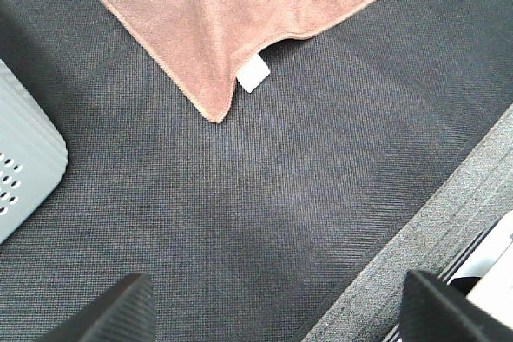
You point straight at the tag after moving 1.6 centimetres to the left and 3.4 centimetres up.
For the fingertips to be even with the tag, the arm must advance 28.6 centimetres.
